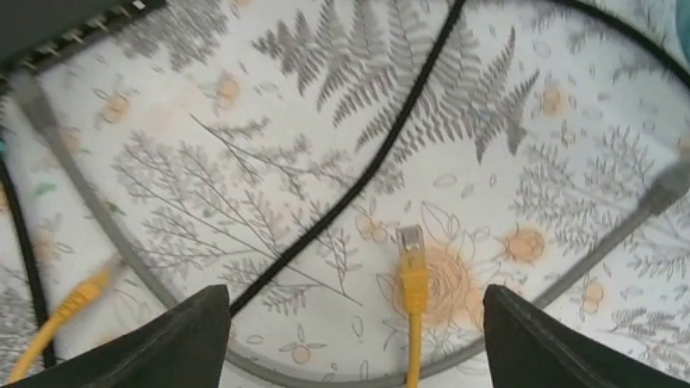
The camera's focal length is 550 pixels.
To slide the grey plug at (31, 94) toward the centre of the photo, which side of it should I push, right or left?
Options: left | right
left

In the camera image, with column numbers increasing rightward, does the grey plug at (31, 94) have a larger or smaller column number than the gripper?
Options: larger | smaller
smaller

